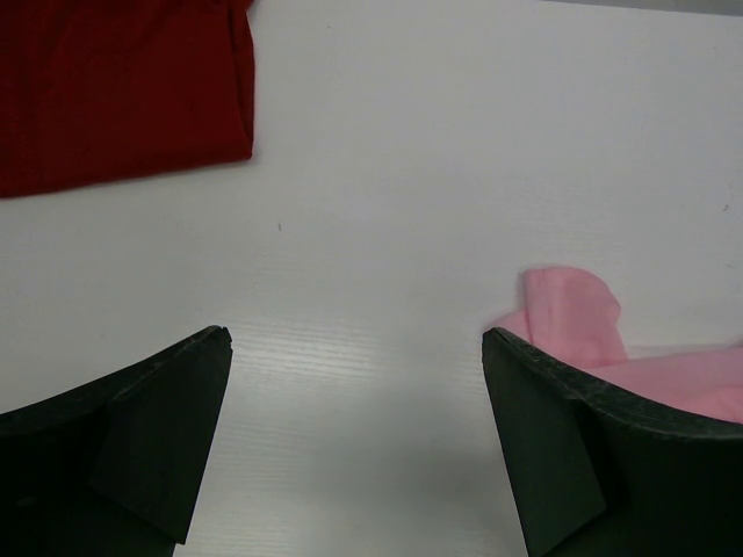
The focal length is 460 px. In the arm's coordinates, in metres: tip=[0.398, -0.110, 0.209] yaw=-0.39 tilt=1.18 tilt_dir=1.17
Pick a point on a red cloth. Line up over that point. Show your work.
Red cloth: at (120, 87)
Spot straight below the gripper: (362, 381)
Error right in the image: about -0.195 m
Error up in the image: about 0.229 m
Image right, in the arm's axes = (cos(yaw), sin(yaw)) = (cos(-0.39), sin(-0.39)) = (0.925, -0.380)
Image up, in the arm's axes = (-sin(yaw), cos(yaw)) = (0.380, 0.925)
Move = error right * image right + error up * image up = -0.195 * (0.925, -0.380) + 0.229 * (0.380, 0.925) = (-0.093, 0.286) m
New position = tip + move = (0.398, -0.110) + (-0.093, 0.286) = (0.305, 0.176) m
Distance to move = sqrt((-0.093)^2 + 0.286^2) = 0.301 m
Already lined up (within 0.02 m)? 0.301 >= 0.02, so no
